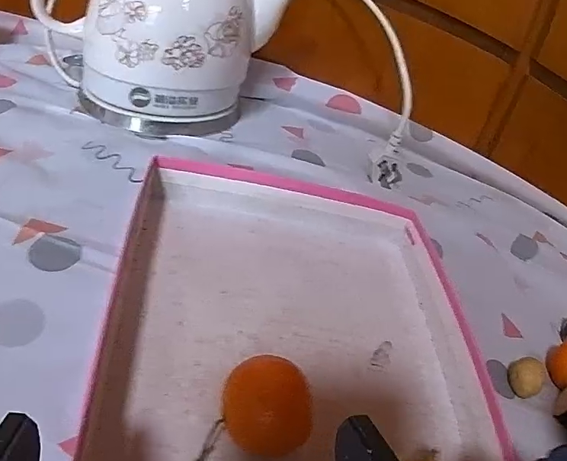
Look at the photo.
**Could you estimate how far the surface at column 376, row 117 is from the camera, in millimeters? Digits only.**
493

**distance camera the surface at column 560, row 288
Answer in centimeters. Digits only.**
40.8

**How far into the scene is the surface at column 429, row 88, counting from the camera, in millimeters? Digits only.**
498

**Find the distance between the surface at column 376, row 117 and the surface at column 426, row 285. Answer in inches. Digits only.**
9.9

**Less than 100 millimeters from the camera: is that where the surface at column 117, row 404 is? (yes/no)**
No

